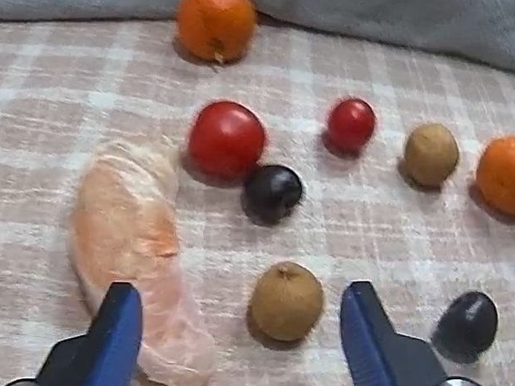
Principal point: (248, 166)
Give the position of the dark plum in the camera frame (x right, y forward, z up), in m. (0.012, 0.199, -0.012)
pos of the peeled pomelo segment relative to cam, x right, y forward, z up, in m (-0.033, 0.164, -0.029)
Give three numbers, x, y, z, in m: the position of the brown longan relative to the camera, with axes x right, y forward, z up. (0.015, 0.162, -0.045)
